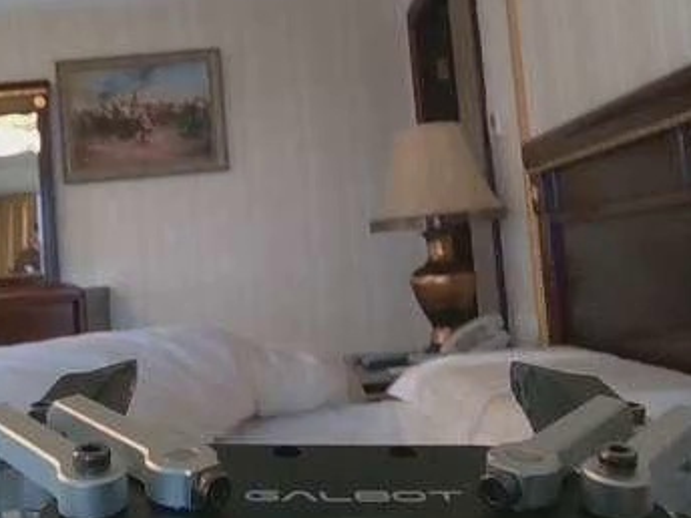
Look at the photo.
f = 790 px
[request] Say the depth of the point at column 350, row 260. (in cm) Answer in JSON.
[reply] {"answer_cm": 367.7}
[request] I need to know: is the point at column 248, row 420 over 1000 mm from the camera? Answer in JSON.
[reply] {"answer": true}
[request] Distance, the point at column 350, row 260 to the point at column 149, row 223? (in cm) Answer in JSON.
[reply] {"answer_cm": 94.7}
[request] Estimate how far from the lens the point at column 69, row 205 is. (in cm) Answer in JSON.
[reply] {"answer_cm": 356.3}
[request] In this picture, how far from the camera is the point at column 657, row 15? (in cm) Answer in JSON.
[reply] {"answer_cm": 142.3}
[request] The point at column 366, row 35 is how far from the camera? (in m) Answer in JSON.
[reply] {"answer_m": 3.689}
